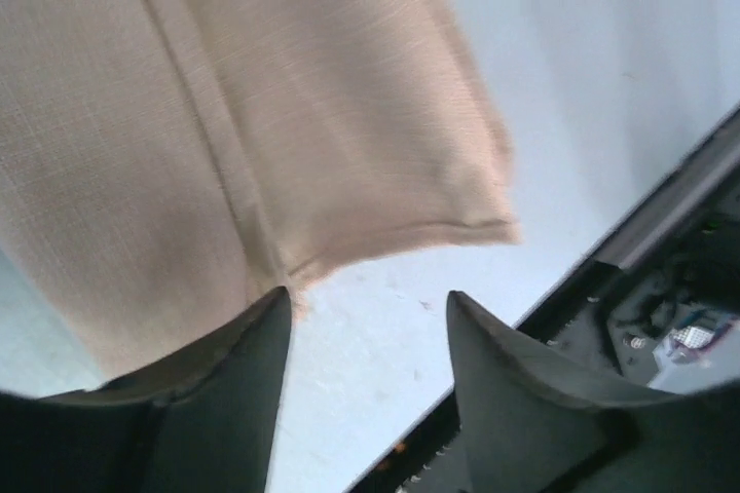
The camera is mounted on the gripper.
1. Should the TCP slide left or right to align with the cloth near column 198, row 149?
left
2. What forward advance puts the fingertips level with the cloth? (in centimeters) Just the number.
4.6
